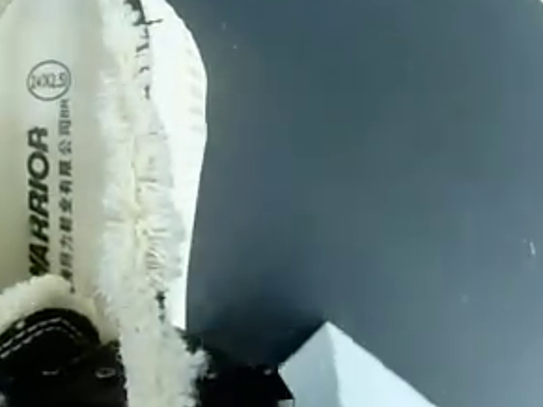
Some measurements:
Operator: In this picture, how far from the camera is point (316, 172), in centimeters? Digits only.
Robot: 31.1
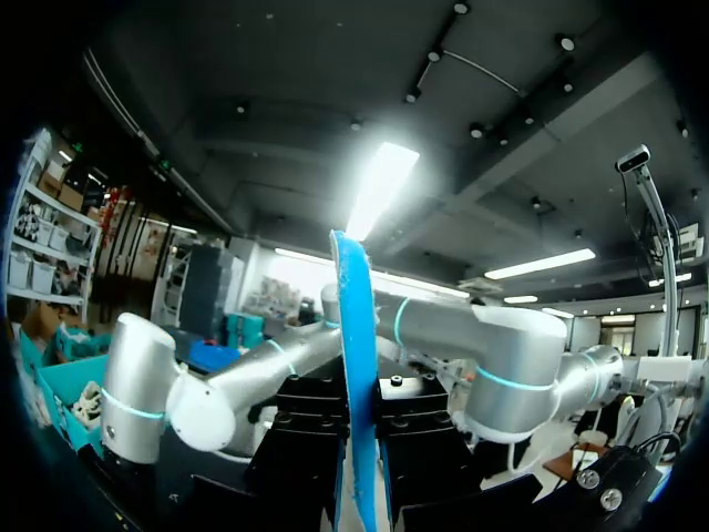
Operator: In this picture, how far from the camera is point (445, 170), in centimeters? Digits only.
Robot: 239.0
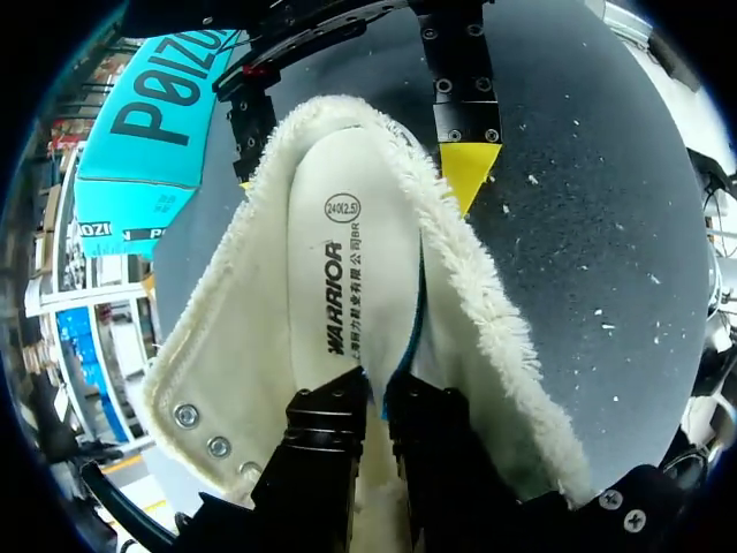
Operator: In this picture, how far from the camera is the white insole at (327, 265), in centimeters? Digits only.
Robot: 9.7
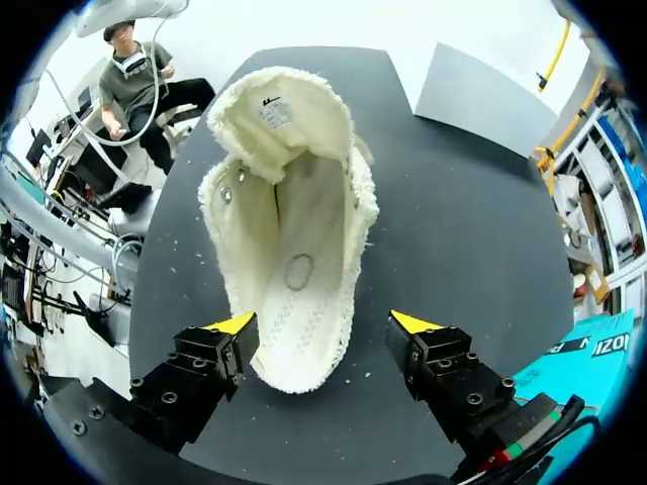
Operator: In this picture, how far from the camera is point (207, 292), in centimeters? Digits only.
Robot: 17.7
